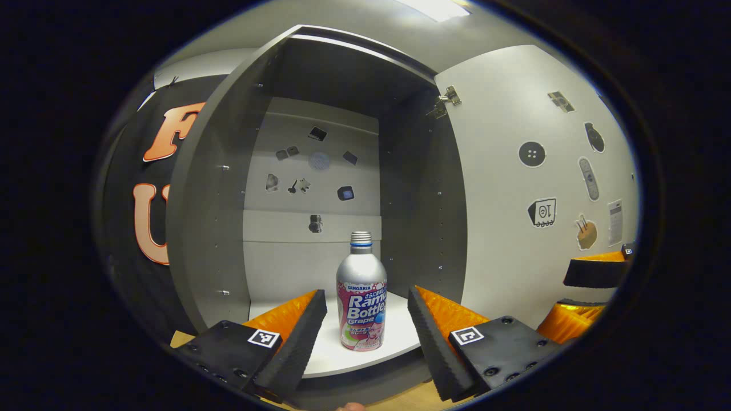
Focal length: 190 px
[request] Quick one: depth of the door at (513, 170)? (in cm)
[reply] 19.7 cm
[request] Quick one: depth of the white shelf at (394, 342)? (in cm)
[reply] 21.1 cm
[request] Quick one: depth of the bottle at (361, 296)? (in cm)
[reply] 18.6 cm
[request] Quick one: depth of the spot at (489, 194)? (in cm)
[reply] 23.7 cm
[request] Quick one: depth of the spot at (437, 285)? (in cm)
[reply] 32.5 cm
